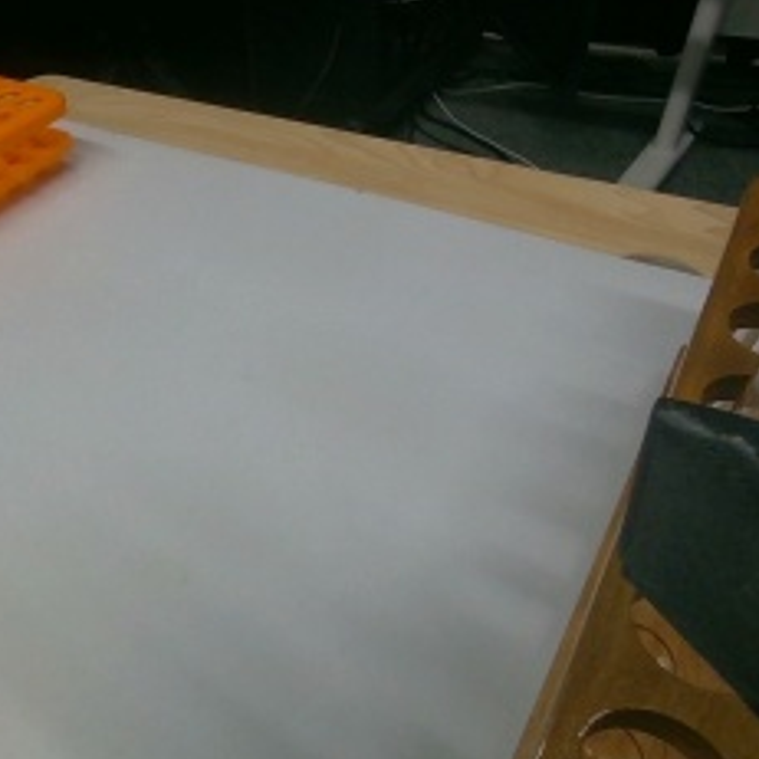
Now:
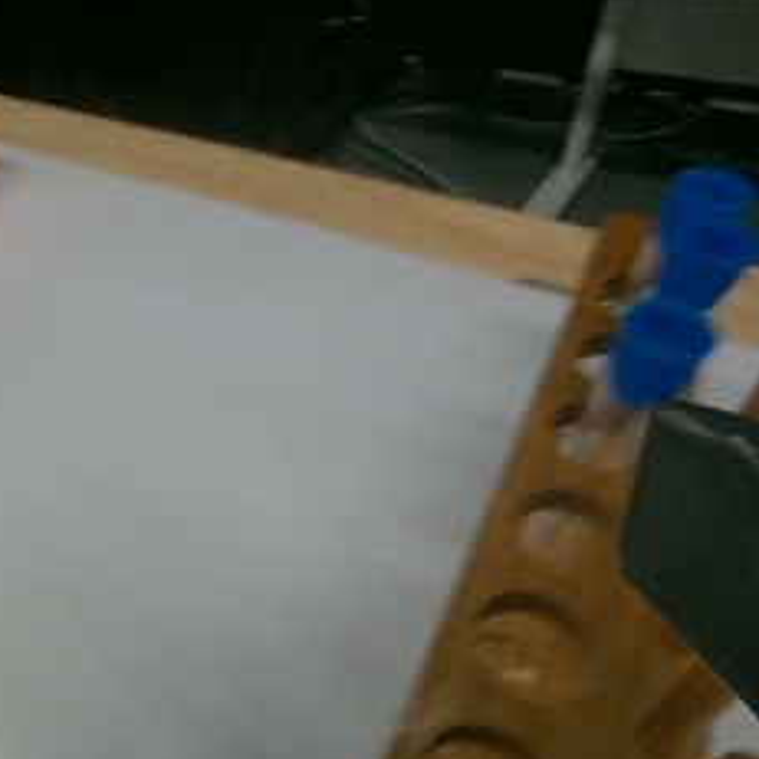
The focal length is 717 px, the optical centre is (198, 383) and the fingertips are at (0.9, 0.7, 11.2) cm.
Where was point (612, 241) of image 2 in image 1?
out of view
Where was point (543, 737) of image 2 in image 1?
[720, 722]
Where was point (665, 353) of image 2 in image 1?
out of view
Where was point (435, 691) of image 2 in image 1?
[594, 674]
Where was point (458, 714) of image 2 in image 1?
[621, 698]
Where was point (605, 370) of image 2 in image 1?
out of view
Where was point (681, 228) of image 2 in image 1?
out of view
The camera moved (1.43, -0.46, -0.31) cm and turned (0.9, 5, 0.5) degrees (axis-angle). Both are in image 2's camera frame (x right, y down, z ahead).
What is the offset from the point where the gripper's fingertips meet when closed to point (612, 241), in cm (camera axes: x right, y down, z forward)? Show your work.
Match in image 1: out of view, so can't triangulate
Depth ≈ 22.4 cm
Right of the camera = (x − centre x) × depth / focal length = (612 − 198) × 22.4 / 717 = 12.9 cm
Down from the camera = (y − centre y) × depth / focal length = (241 − 383) × 22.4 / 717 = -4.4 cm
From the fingertips = (right, down, depth) − fingertips = (12.9, -4.4, 22.4) − (0.9, 0.7, 11.2) = (12.0, -5.1, 11.2) cm
Is that point where the fingertips would close? no
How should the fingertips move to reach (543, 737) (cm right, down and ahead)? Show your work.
Match in image 1: (720, 722)
Lens distortion: small
Corrected for the turn = (720, 722) rotated by (-0.9, -5, -0.5) degrees = (636, 712)
Parallax in x = 636 − 543 = 93 px
Pixels from centre = 636 − 198 = 438 px
Depth = (focal length × move right − pixels from centre × move ahead) / parallax = (717 × 1.43 − 438 × (-0.31)) / 93 = (1025.31 − (-135.78)) / 93 = 1161.09 / 93 = 12.5 cm
Right of the camera = (x − centre x) × depth / focal length = (543 − 198) × 12.5 / 717 = 6.0 cm
Down from the camera = (y − centre y) × depth / focal length = (737 − 383) × 12.5 / 717 = 6.2 cm
From the fingertips = (right, down, depth) − fingertips = (6.0, 6.2, 12.5) − (0.9, 0.7, 11.2) = (5.1, 5.5, 1.3) cm
Is that point where the fingertips would close? no
